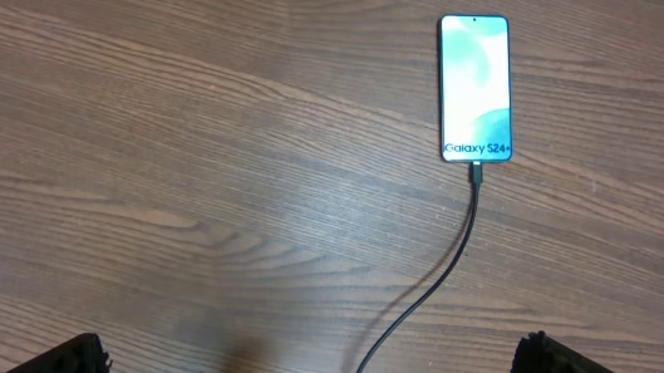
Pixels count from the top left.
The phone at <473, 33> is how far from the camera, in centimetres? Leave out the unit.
42.8
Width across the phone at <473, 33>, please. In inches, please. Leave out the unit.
2.9
